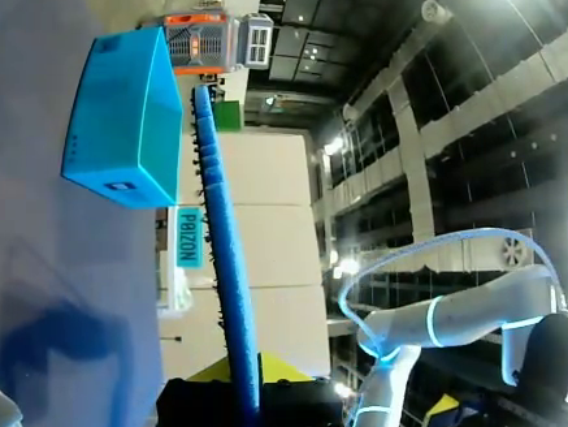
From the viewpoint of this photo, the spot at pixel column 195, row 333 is 1.95 metres away.
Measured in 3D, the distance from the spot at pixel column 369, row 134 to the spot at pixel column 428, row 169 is 2.16 metres.
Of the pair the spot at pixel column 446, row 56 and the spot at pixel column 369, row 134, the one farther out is the spot at pixel column 369, row 134.
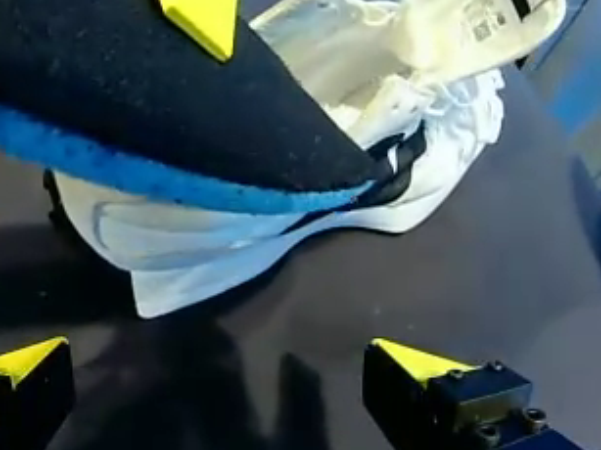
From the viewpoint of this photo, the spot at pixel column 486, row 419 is 0.08 metres away.
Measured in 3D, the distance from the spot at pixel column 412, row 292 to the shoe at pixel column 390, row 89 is 0.13 metres.
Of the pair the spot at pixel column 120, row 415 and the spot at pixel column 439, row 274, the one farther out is the spot at pixel column 439, row 274.
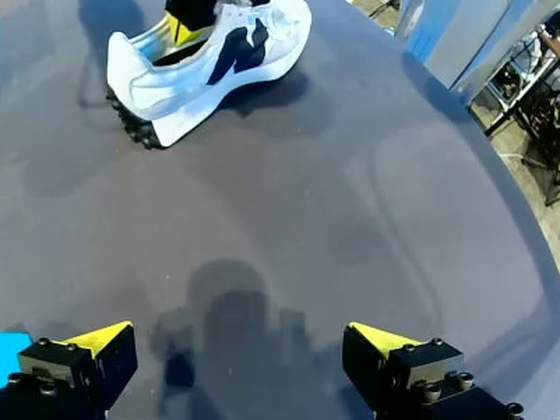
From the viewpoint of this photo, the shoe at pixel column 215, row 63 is 0.25 metres away.
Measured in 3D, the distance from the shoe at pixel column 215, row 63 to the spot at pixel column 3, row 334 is 0.33 metres.
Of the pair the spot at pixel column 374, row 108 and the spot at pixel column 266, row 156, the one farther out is the spot at pixel column 374, row 108.
